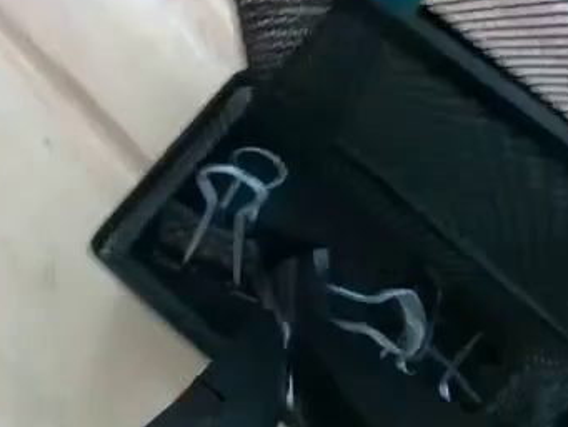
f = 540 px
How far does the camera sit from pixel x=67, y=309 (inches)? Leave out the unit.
6.0
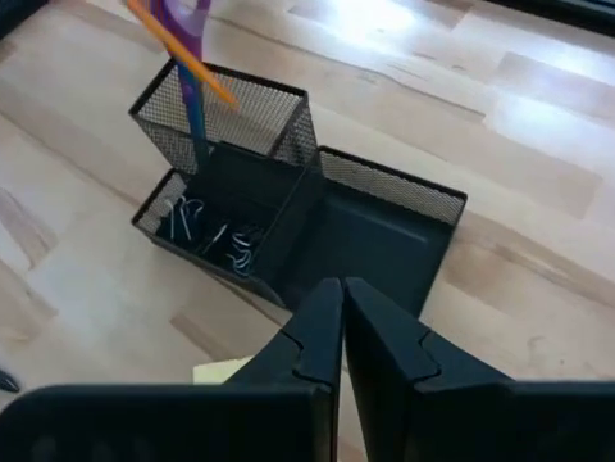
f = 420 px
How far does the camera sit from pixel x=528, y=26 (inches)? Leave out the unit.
14.7
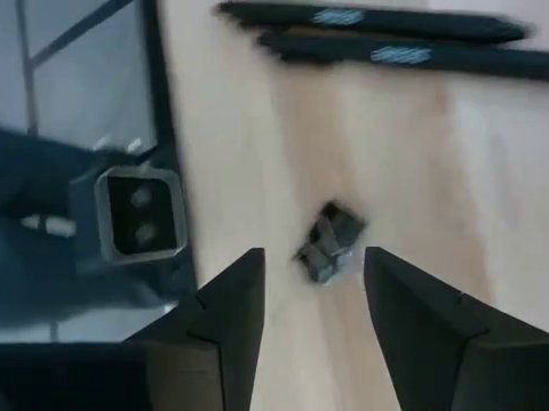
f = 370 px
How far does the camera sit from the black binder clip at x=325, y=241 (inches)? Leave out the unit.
6.1
